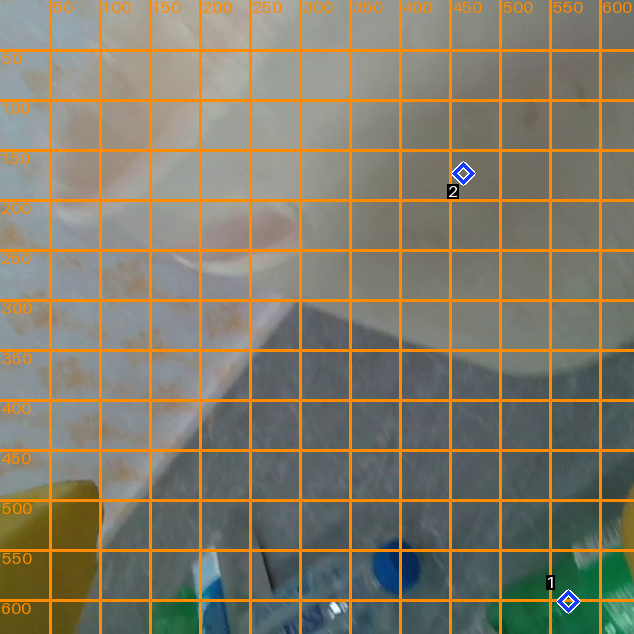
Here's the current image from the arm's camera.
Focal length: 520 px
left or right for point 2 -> Right.
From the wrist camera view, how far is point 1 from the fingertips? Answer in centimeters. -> Approximately 21.5cm.
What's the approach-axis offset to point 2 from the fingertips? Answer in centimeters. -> Approximately 10.1cm.
